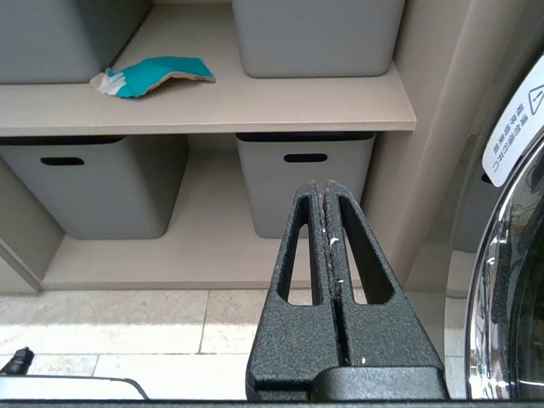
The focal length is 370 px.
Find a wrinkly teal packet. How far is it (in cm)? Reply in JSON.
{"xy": [151, 75], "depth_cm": 54.7}
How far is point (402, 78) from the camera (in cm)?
54.8
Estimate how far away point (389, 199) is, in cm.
63.3
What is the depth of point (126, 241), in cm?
87.5
